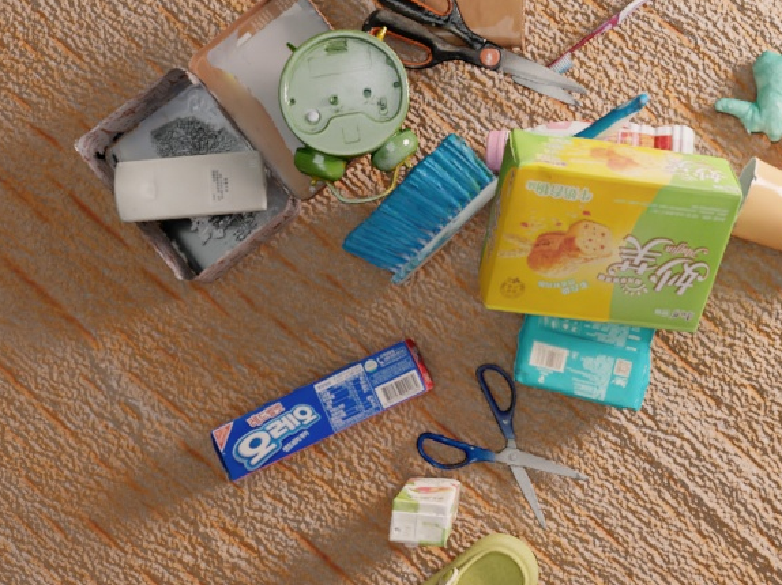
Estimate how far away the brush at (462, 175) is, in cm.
116.5
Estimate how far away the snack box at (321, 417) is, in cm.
119.2
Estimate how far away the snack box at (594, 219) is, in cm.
113.7
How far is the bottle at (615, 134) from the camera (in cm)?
119.9
